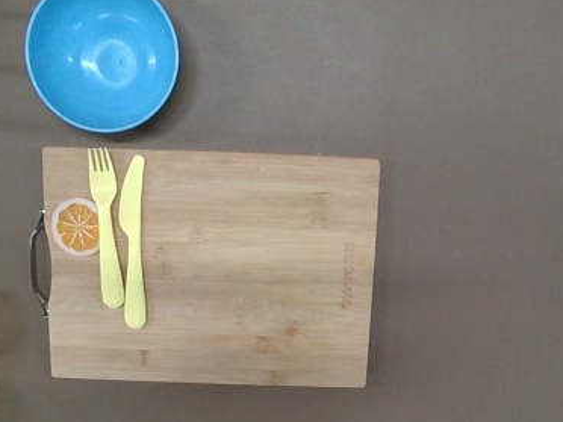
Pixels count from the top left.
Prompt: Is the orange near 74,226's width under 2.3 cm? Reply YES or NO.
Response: NO.

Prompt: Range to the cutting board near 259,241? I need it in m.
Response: About 0.588 m.

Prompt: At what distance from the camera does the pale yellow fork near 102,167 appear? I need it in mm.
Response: About 569 mm.

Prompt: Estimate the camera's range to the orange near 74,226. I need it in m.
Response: About 0.579 m.

